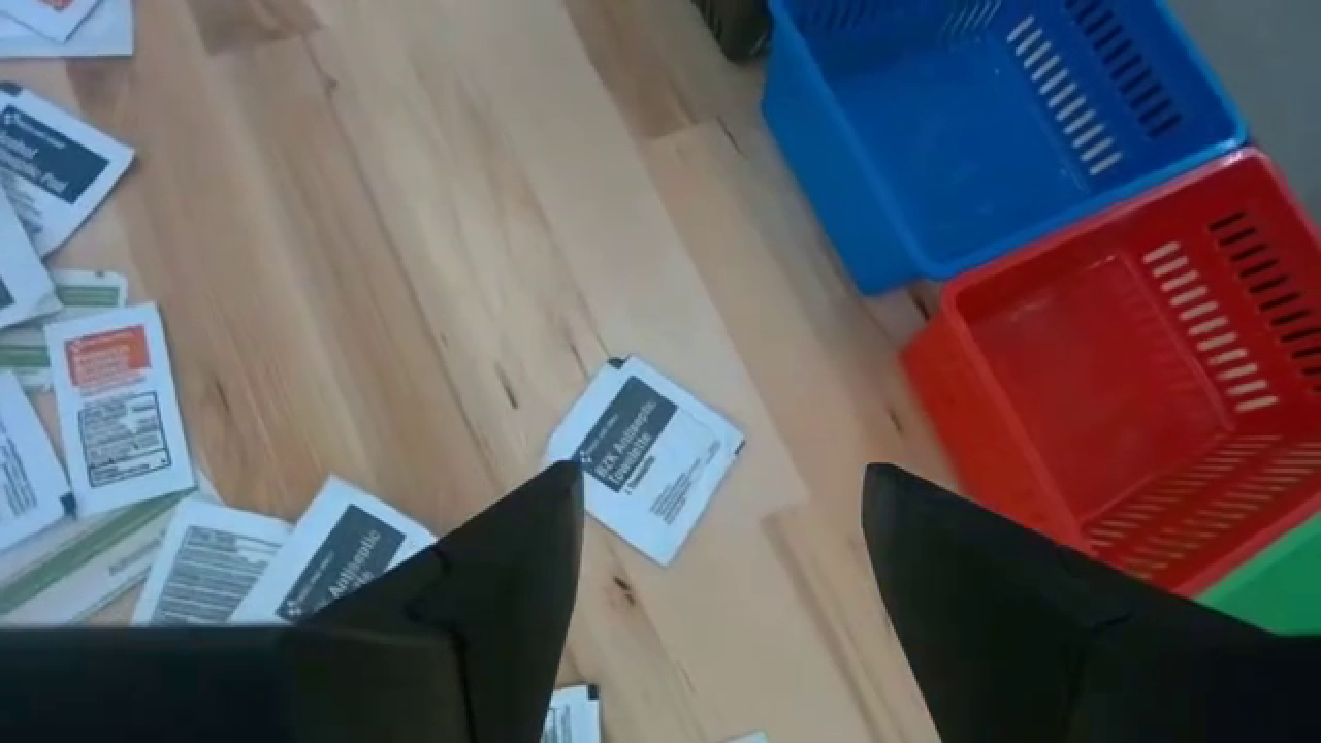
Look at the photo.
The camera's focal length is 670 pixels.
Looking at the picture, what's the actual width of the loose packet?
[A] 10.0 centimetres
[B] 5.7 centimetres
Answer:
B
Which object lies further away from the lens, the blue bin or the loose packet?
[A] the blue bin
[B] the loose packet
Answer:
A
